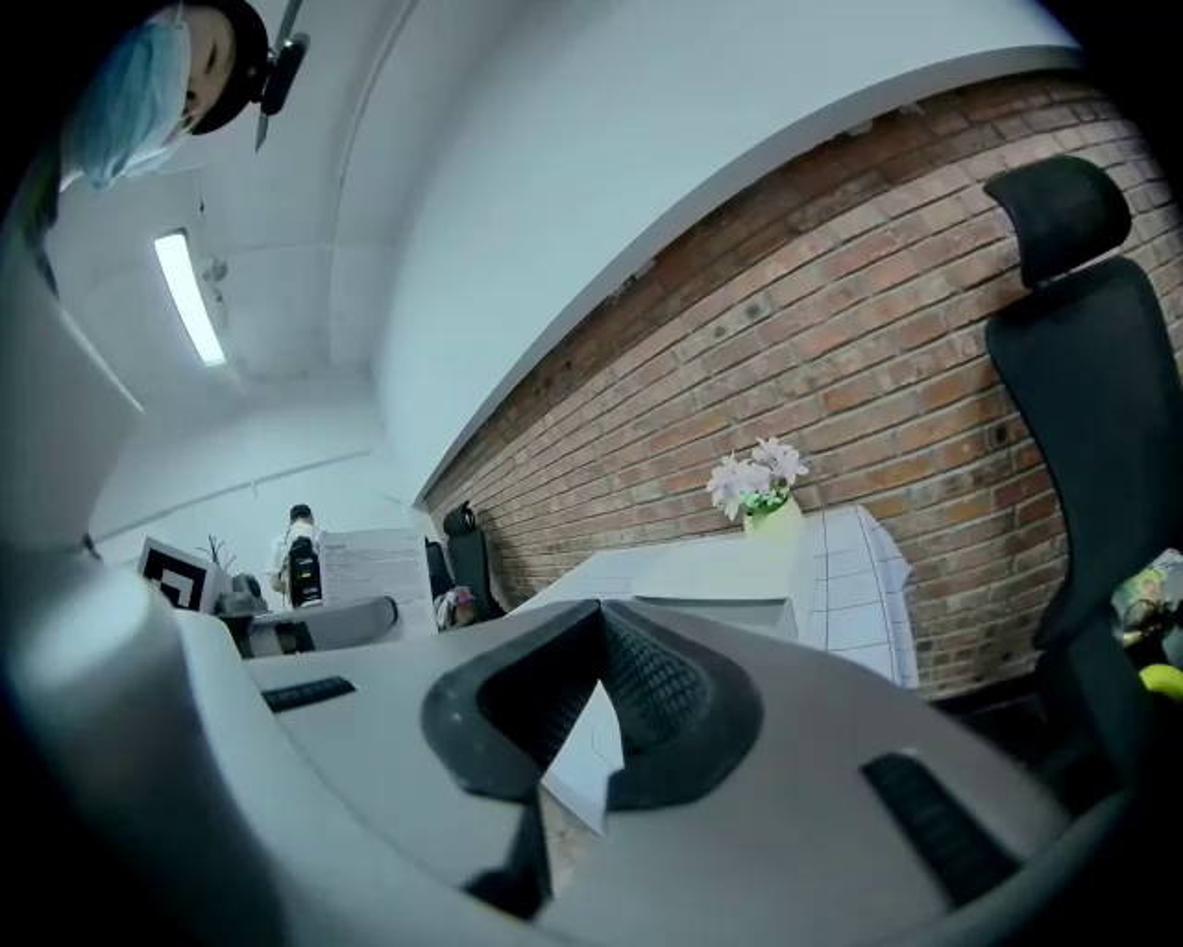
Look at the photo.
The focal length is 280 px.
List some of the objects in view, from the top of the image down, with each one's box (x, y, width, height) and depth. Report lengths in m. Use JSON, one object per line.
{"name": "white flower", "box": [752, 437, 56, 51], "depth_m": 0.442}
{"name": "white flower", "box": [706, 453, 35, 67], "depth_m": 0.510}
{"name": "white flower", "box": [738, 461, 35, 33], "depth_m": 0.468}
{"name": "light green vase", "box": [743, 496, 61, 48], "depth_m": 0.454}
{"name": "black office chair", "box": [444, 501, 62, 119], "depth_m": 1.442}

